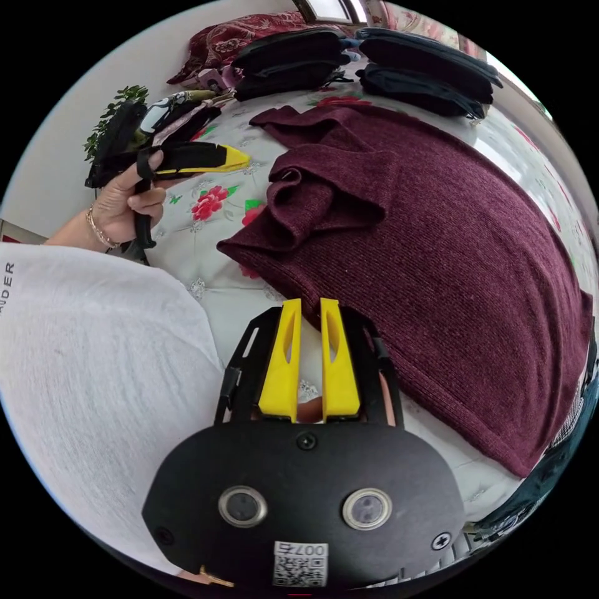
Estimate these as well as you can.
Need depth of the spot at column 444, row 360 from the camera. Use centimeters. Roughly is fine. about 13 centimeters
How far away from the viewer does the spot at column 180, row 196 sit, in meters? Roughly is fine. about 0.29 meters
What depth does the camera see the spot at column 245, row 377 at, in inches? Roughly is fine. about 3 inches
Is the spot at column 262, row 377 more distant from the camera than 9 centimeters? nope
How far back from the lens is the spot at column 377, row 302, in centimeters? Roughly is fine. about 16 centimeters
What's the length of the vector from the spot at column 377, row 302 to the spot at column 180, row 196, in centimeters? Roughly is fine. about 44 centimeters
